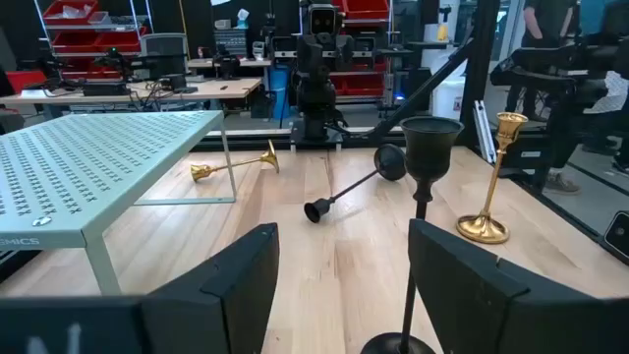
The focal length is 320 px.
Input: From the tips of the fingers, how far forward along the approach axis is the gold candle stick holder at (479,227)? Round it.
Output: roughly 28 cm
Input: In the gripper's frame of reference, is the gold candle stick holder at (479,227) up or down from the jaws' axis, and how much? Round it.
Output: 15 cm down
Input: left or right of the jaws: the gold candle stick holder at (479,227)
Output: right
